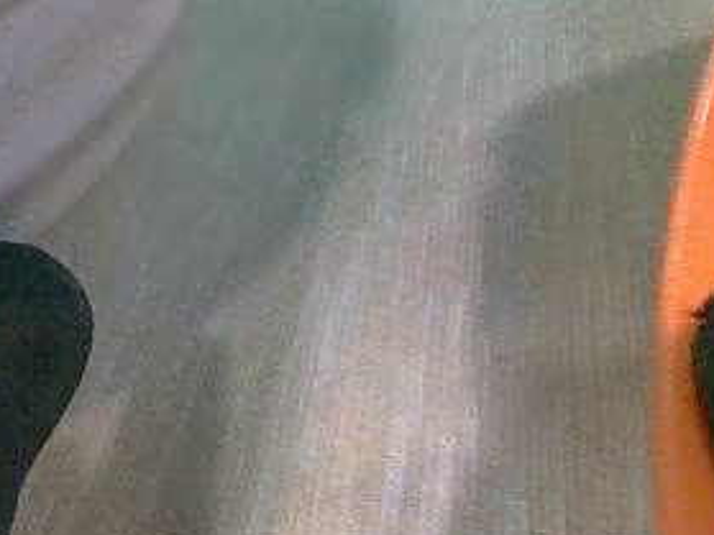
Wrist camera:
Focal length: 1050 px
Which one is more distant from the lens: the point at [39, 14] or the point at [185, 323]? Format: JSON
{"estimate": "point at [185, 323]"}
Tell me the distance from the camera to the point at [308, 95]. In cm, please. No need to be exact. Format: JSON
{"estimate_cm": 20}
I need to know: is the point at [136, 211] nearer the camera than the point at [566, 328] is? Format: JSON
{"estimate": false}
Does the point at [564, 444] lie beyond 30 centimeters of the camera? Format: JSON
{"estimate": false}
The point at [510, 474] — depth? In cm, please. No need to be exact. Format: JSON
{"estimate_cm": 12}
